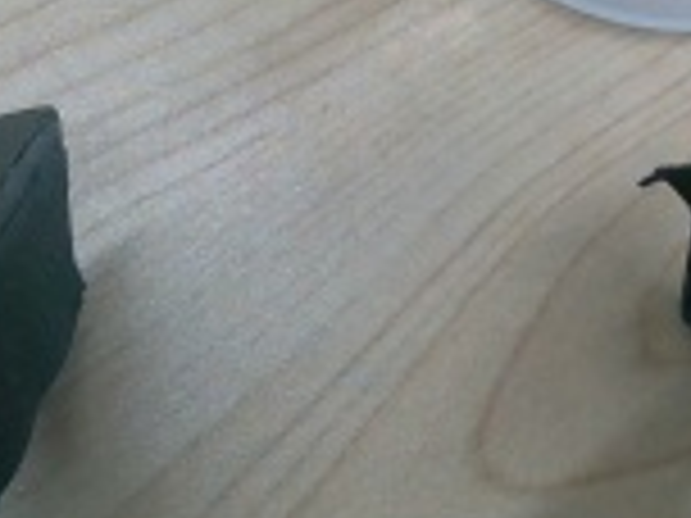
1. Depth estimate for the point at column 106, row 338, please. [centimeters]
approx. 10.7 centimeters
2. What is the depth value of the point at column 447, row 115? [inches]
approx. 4.7 inches
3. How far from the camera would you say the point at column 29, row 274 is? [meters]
approx. 0.084 meters
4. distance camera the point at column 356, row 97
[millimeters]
approx. 119 millimeters
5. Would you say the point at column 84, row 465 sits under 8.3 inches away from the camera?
yes
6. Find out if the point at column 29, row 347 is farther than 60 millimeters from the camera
yes
